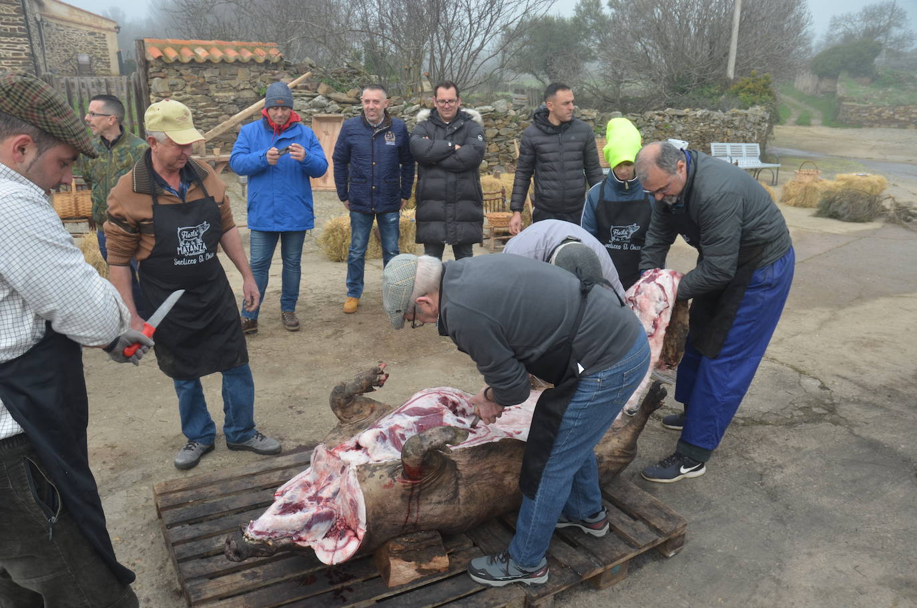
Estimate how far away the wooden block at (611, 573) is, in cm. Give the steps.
Endpoints: (590, 581), (628, 561)
Real size ≈ 21.1 cm
Size in pixels = √((628 − 590)² + (581 − 561)²) = 43 px
Focal length ≈ 660 px
Distance = focal length × real size ÷ size in pixels = 660 × 21.1 ÷ 43 = 323.9 cm
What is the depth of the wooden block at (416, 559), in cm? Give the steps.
Endpoints: (376, 568), (444, 546)
Real size ≈ 32.5 cm
Size in pixels = √((444 − 376)² + (568 − 546)²) = 71 px
Distance = focal length × real size ÷ size in pixels = 660 × 32.5 ÷ 71 = 302.1 cm
